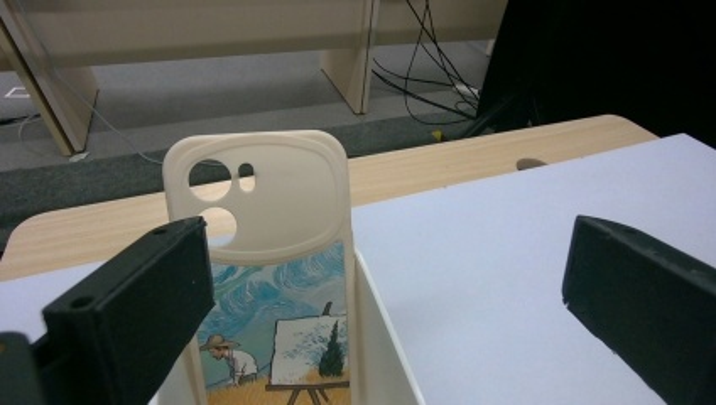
Is the spot at (x=527, y=51) more in the foreground than the phone case at (x=257, y=253)? Write 1 for yes and 0 for no.
0
Along the viewing direction, how far away is the spot at (x=127, y=203) in mm?
The camera is 347 millimeters from the spot at (x=127, y=203).
Pick the nearer of the spot at (x=95, y=184) and the spot at (x=22, y=98).
I'd say the spot at (x=95, y=184).
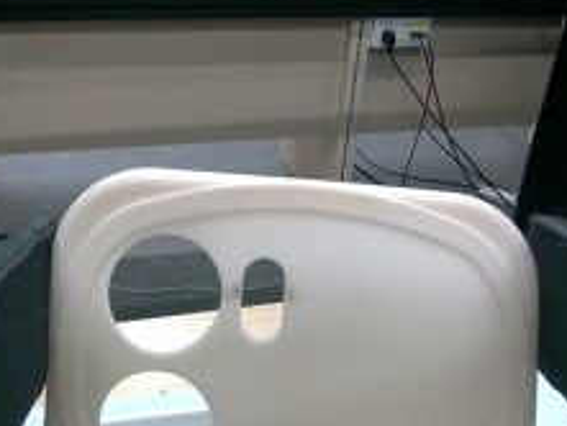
Along the viewing direction, how far away is the cream plastic plate at (x=304, y=322) in mm?
The camera is 90 millimeters from the cream plastic plate at (x=304, y=322).
Pick the nearer of the spot at (x=144, y=37) and the spot at (x=447, y=216).
I'd say the spot at (x=447, y=216).
